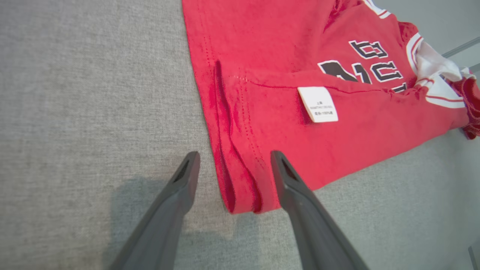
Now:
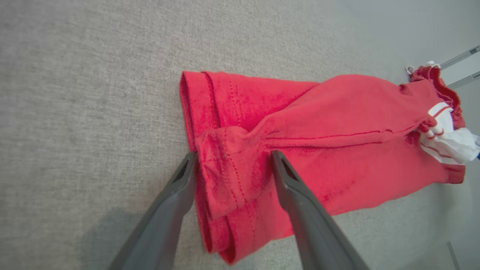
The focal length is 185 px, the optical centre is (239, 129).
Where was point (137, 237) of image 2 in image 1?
on the gripper
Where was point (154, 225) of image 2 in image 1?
on the gripper
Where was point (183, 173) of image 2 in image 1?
on the gripper
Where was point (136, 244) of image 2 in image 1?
on the gripper
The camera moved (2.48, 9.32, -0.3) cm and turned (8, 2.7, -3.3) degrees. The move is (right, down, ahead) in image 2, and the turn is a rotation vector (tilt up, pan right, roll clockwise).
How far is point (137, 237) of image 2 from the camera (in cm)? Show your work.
In image 1: it moves with the camera, so can't triangulate
Estimated depth ≈ 5.7 cm
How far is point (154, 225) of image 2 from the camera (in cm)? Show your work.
In image 1: it moves with the camera, so can't triangulate
Estimated depth ≈ 6.2 cm
